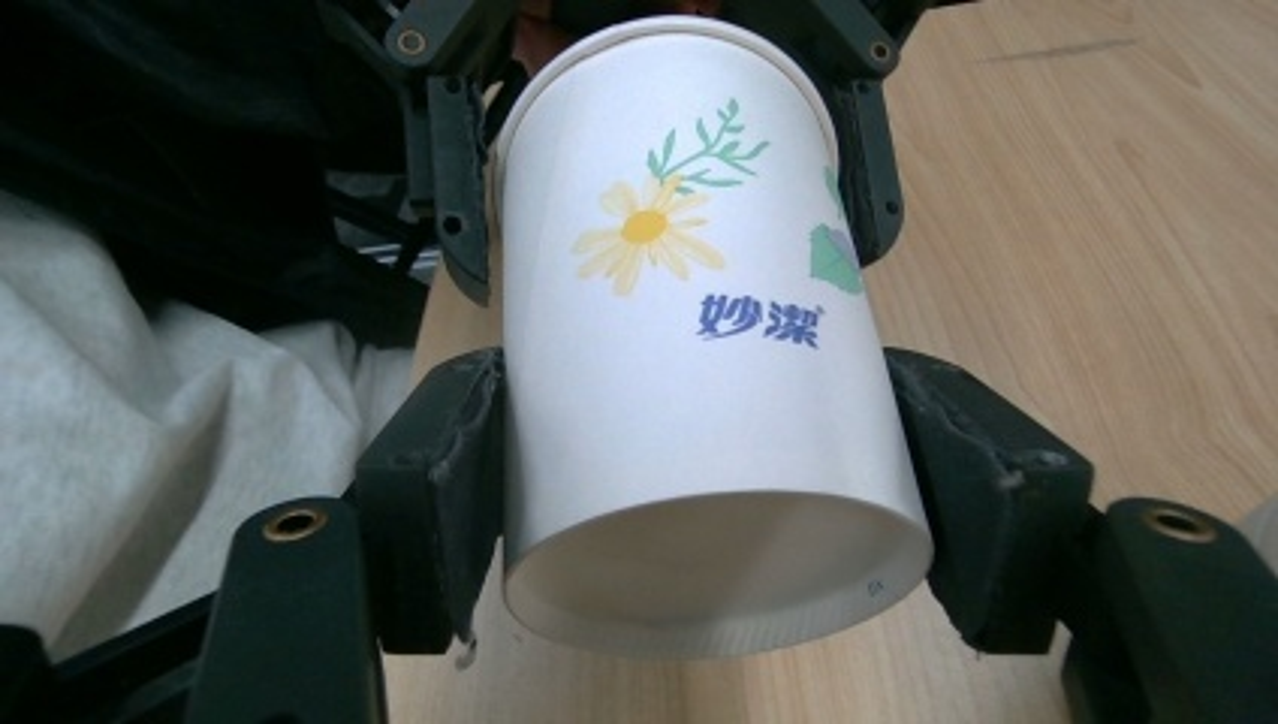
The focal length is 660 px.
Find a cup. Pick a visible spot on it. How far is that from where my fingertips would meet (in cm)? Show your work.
Where the fingertips would meet: at (689, 399), depth ≈ 11.2 cm
Cup: at (700, 363), depth ≈ 7.1 cm
Ahead = object depth - fingertip depth = 7.1 - 11.2 = -4.1 cm
Right of the fingertips ≈ -0.2 cm
Down from the fingertips ≈ -0.6 cm
Straight-line distance = √(ahead² + right² + down²) = √((-4.1)² + (-0.2)² + (-0.6)²) = 4.1 cm
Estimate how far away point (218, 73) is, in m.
0.255
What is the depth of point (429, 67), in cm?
11.9
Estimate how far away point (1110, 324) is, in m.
0.251
